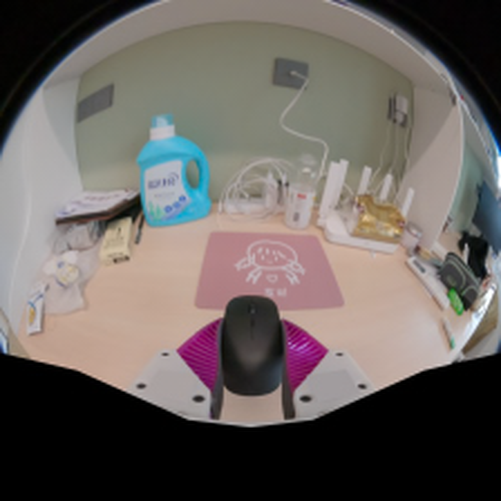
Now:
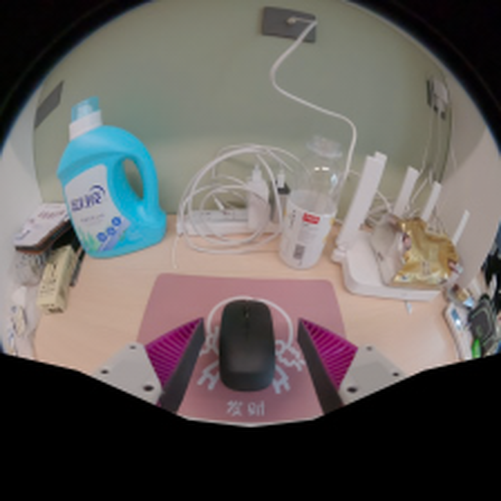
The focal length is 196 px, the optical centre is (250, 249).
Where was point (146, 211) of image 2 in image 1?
[200, 194]
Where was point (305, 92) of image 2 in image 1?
[298, 125]
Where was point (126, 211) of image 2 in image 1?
[188, 193]
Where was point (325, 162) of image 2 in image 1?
[308, 167]
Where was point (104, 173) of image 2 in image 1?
[180, 166]
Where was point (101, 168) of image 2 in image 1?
[178, 163]
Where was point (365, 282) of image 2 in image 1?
[337, 233]
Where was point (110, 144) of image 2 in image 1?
[185, 148]
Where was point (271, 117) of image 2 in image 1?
[278, 140]
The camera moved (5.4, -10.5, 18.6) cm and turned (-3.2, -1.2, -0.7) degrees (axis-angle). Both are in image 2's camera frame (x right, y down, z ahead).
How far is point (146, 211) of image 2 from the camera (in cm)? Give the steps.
Match in image 1: (200, 194)
Lens distortion: too large to triangulate
Depth by eye ~ 27.8 cm
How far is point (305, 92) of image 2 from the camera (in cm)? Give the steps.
Match in image 1: (298, 125)
Lens distortion: too large to triangulate
Depth by eye ~ 22.4 cm
